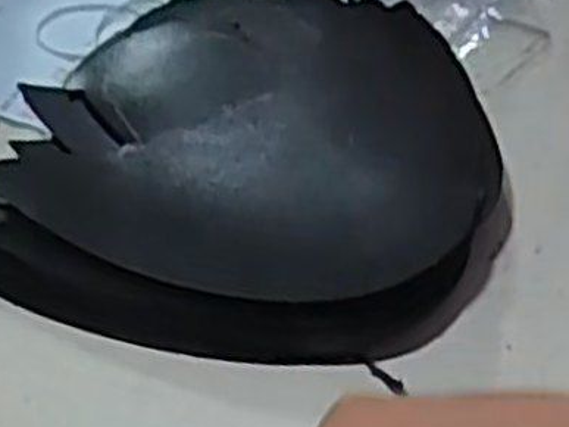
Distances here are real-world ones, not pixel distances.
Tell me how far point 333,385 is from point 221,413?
42 mm

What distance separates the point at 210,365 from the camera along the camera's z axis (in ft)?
1.304

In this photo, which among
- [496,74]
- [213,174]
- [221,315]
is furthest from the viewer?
[496,74]

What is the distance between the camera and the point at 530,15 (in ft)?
1.841

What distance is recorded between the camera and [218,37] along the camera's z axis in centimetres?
49.0

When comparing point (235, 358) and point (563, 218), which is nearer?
point (235, 358)

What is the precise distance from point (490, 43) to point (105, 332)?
244 millimetres

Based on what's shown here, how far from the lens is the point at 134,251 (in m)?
0.412

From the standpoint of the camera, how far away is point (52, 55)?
0.523 meters

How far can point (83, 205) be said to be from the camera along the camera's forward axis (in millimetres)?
425

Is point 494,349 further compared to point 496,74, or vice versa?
point 496,74

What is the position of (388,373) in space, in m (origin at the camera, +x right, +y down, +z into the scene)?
(0.038, 0.058, 0.397)

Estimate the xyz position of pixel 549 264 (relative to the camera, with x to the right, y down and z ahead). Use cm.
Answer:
(10.5, 2.1, 44.1)

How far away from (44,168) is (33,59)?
102 mm

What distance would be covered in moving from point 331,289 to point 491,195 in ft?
0.286

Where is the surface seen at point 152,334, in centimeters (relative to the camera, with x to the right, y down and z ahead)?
(-4.9, 4.5, 40.1)

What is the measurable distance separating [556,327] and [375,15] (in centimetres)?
18.9

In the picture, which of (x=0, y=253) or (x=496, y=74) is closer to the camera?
(x=0, y=253)

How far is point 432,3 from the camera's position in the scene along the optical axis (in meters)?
0.552

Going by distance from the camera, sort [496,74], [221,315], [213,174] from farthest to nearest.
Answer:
[496,74]
[213,174]
[221,315]

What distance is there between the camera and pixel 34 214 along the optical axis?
42.2 centimetres

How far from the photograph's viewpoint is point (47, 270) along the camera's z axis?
411 millimetres

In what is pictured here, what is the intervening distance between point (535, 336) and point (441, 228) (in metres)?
0.054
